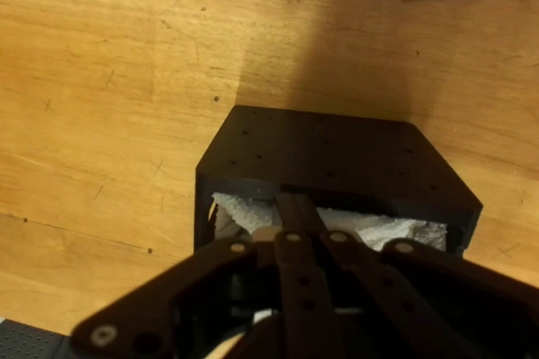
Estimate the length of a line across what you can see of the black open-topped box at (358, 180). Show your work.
True size ≈ 13.6 cm
Opposite edges: (196, 177), (463, 183)
Apparent size = √((463 - 196)² + (183 - 177)²) = 267 px
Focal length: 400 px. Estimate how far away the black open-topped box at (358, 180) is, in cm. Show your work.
Depth = focal length × true size / apparent size = 400 × 13.6 / 267 = 20.4 cm
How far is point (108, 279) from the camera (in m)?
0.418
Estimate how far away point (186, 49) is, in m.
0.309
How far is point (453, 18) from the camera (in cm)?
26.8
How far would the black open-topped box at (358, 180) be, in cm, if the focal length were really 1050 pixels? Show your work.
Depth = focal length × true size / apparent size = 1050 × 13.6 / 267 = 53.5 cm
